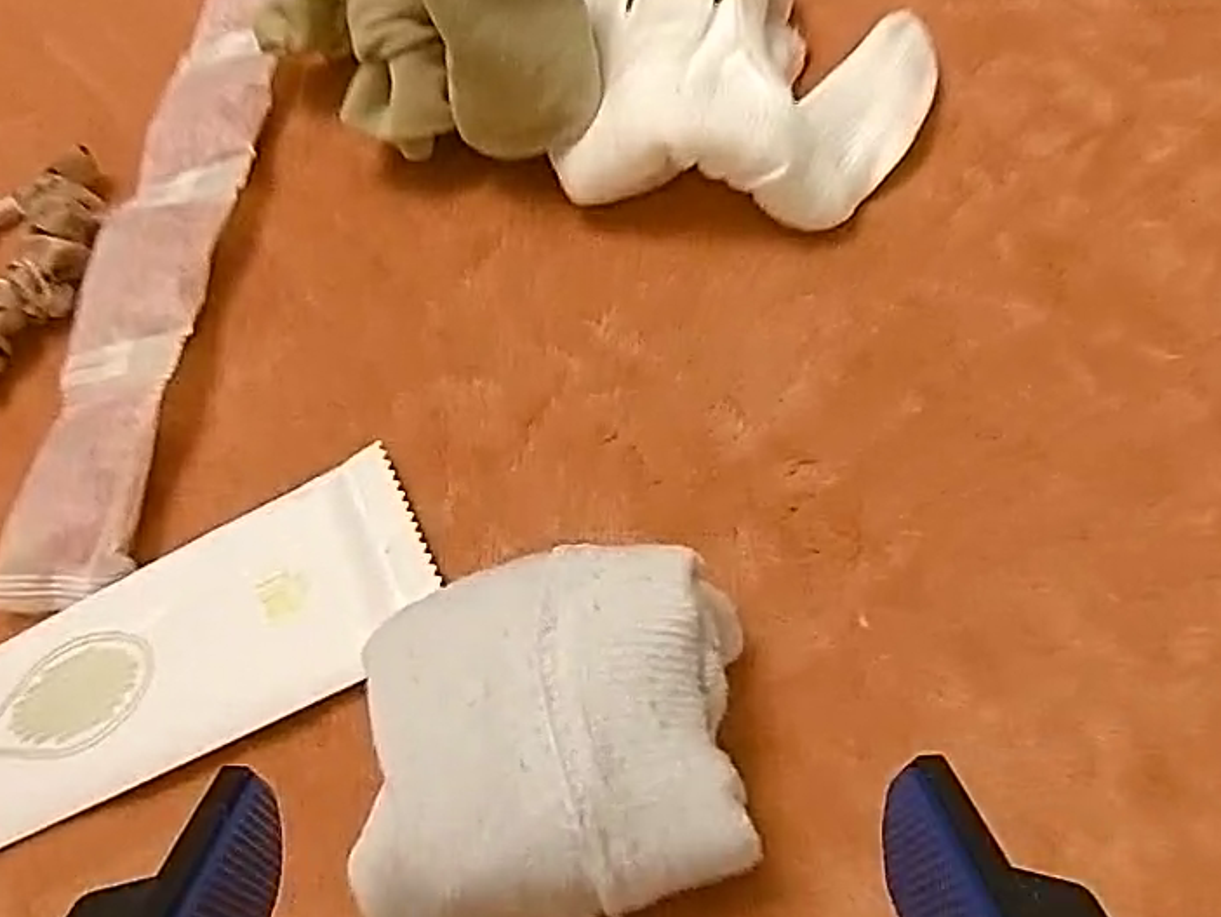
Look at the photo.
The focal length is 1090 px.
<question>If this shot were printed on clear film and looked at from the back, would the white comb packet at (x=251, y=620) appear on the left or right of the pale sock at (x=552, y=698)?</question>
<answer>Right.</answer>
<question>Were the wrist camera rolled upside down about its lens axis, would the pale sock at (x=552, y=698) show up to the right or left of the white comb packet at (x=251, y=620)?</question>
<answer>Left.</answer>
